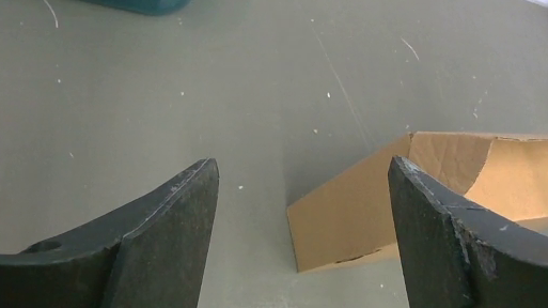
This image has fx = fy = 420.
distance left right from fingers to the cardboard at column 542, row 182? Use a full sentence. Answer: The lateral shift required before the jaws line up with the cardboard at column 542, row 182 is 17.1 cm right.
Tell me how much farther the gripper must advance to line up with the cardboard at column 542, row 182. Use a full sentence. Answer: For the fingertips to be even with the cardboard at column 542, row 182, the arm must advance 7.2 cm.
